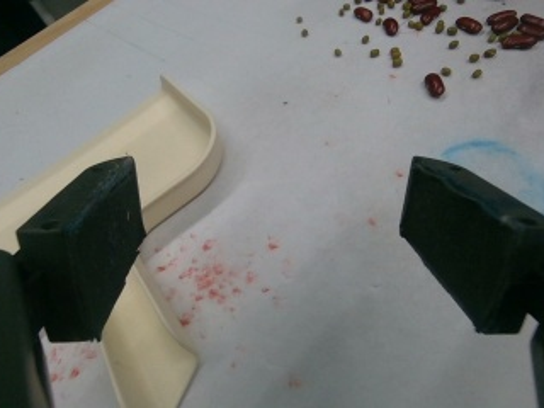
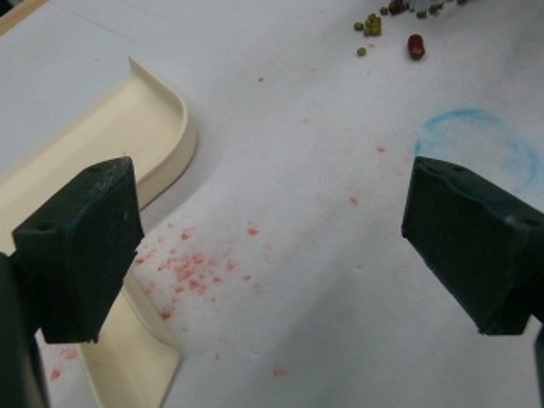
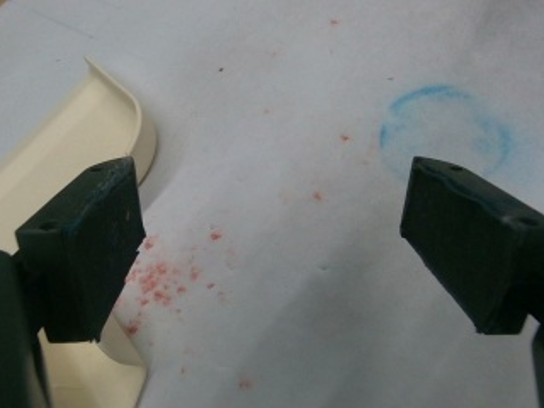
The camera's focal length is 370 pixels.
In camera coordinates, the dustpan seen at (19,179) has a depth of 20.8 centimetres.
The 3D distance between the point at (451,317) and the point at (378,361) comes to 2.7 centimetres.
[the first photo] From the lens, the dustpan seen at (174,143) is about 22.2 centimetres away.
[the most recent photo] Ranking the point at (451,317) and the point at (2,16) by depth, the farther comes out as the point at (2,16).
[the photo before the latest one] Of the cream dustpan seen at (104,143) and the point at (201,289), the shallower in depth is the point at (201,289).
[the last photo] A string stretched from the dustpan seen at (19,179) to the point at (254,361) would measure 17.6 centimetres.
